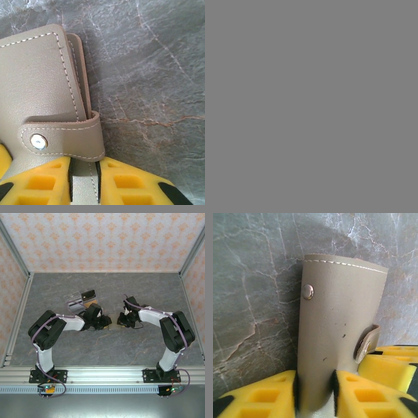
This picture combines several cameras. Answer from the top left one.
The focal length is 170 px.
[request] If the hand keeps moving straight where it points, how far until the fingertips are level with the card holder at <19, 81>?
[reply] 0.009 meters.
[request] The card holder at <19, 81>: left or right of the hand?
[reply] Left.
